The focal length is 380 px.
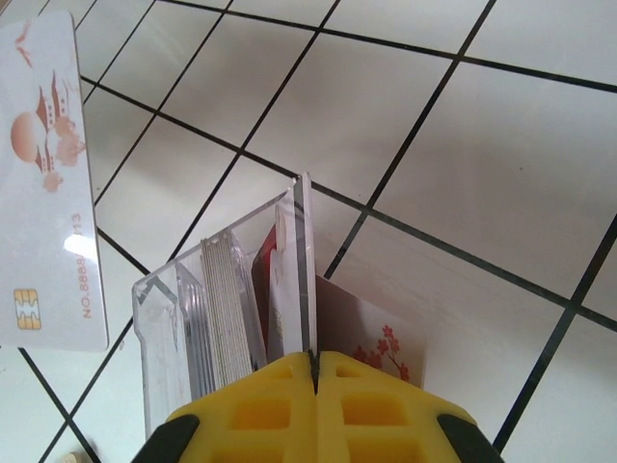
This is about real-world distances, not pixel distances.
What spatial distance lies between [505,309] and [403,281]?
0.148ft

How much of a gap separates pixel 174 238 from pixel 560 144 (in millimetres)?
221

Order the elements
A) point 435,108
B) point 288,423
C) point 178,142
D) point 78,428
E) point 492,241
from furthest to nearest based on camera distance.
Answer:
point 178,142, point 78,428, point 435,108, point 492,241, point 288,423

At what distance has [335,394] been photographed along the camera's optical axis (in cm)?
7.0

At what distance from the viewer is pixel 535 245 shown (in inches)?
6.50

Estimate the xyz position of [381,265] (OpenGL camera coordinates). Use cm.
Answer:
(3.6, -1.5, -18.9)

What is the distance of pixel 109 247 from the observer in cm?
27.1

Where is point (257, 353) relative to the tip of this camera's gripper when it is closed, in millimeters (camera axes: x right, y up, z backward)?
(-20, -7, -41)

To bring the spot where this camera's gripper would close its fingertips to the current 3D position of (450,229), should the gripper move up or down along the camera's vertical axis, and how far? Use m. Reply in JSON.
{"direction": "up", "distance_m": 0.037}

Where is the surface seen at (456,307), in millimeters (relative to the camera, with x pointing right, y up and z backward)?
(66, -32, -170)

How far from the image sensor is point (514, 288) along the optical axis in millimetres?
163

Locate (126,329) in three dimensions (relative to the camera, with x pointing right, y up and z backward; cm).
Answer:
(-11.5, -5.9, -24.0)

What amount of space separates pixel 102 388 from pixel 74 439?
33mm

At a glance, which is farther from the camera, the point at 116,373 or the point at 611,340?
the point at 116,373

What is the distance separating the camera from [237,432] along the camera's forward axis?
59 millimetres

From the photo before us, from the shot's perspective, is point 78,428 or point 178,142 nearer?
point 78,428

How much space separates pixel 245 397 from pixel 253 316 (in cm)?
7.1

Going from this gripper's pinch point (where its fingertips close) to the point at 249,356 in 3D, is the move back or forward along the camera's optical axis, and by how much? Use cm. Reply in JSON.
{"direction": "forward", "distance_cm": 3.9}

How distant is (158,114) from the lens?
0.981 feet

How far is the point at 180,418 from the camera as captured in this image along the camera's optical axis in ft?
0.21

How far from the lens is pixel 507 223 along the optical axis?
6.78 inches

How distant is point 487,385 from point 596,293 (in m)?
0.06

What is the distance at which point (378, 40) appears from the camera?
0.772ft

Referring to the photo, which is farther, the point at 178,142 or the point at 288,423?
the point at 178,142

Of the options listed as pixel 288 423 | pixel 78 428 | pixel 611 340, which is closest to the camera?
pixel 288 423

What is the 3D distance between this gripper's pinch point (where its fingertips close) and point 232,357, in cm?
5.0

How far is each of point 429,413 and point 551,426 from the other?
11.5 centimetres
